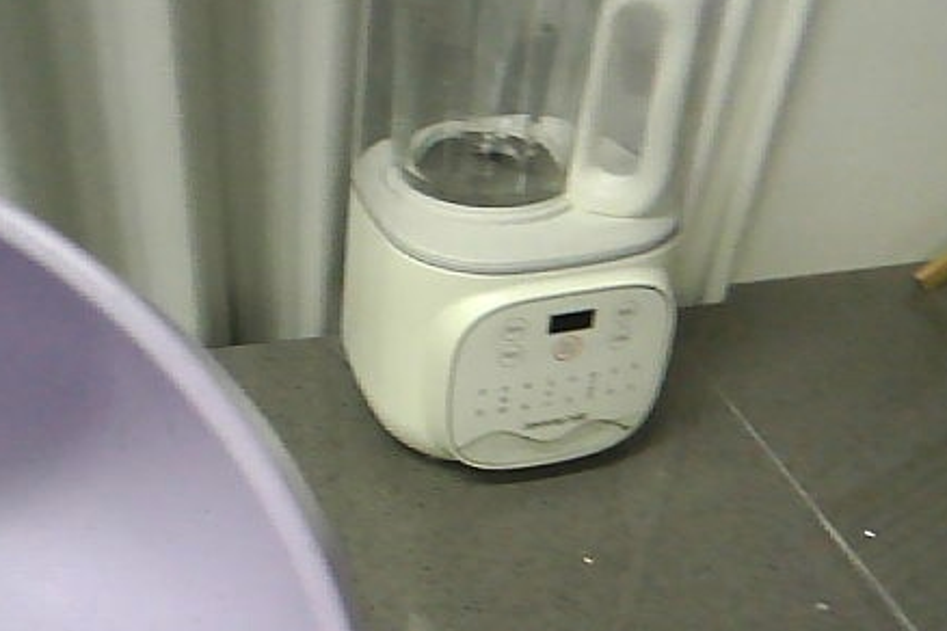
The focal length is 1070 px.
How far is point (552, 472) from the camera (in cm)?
78.2
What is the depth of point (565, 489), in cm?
76.9
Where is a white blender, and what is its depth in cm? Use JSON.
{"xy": [511, 318], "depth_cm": 65.2}
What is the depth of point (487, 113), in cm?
70.5
